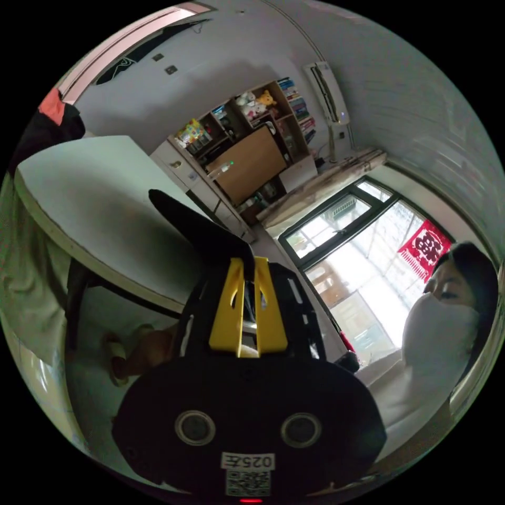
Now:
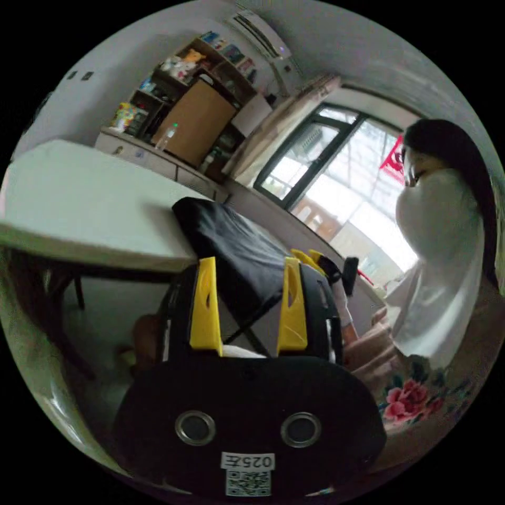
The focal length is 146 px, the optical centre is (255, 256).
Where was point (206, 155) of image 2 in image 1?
[248, 199]
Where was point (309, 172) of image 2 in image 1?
[333, 239]
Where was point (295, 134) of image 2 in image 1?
[331, 202]
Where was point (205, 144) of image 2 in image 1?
[250, 188]
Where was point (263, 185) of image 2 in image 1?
[287, 239]
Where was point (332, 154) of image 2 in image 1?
[360, 227]
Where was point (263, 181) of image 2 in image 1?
[289, 235]
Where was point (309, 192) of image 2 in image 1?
[329, 257]
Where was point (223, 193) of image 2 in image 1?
[251, 236]
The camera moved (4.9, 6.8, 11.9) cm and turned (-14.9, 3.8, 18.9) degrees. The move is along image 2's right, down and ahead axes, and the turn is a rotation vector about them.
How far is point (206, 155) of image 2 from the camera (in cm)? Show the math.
Match in image 1: (248, 199)
Lens distortion: too large to triangulate
Depth ≈ 128.2 cm
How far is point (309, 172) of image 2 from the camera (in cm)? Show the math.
Match in image 1: (333, 239)
Lens distortion: too large to triangulate
Depth ≈ 142.1 cm
